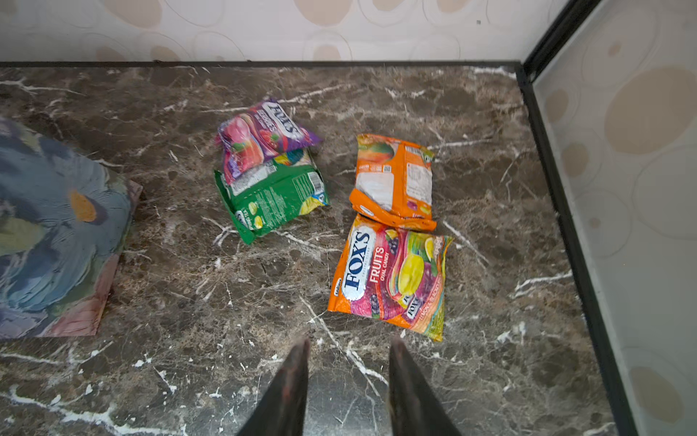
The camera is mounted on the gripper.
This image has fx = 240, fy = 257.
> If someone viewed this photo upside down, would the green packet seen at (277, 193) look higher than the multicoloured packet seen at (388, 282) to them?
No
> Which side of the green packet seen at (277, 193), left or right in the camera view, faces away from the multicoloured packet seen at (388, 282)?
Left
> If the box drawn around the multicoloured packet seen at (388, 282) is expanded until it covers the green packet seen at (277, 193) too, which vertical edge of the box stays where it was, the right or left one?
Right
